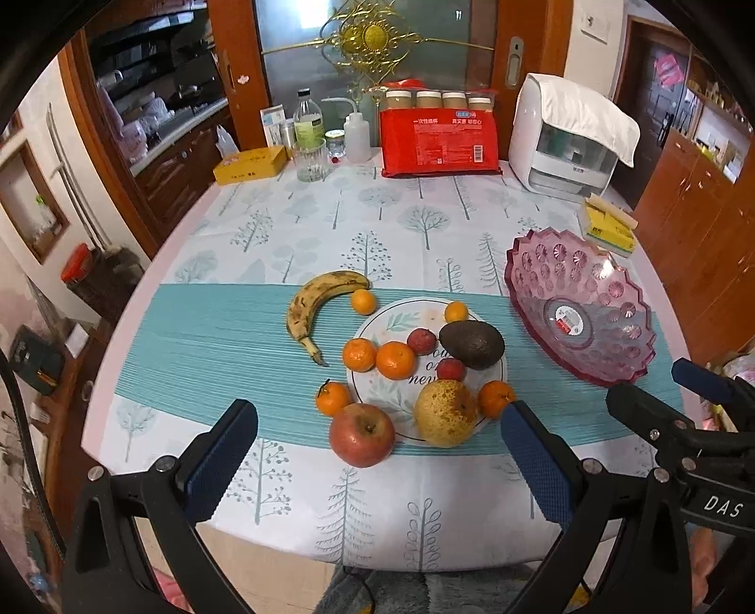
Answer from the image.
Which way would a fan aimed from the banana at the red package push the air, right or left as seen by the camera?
right
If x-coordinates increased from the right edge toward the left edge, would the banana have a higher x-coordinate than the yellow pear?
yes
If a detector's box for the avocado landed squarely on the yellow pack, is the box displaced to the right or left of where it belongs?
right
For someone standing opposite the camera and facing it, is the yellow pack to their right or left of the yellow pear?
left
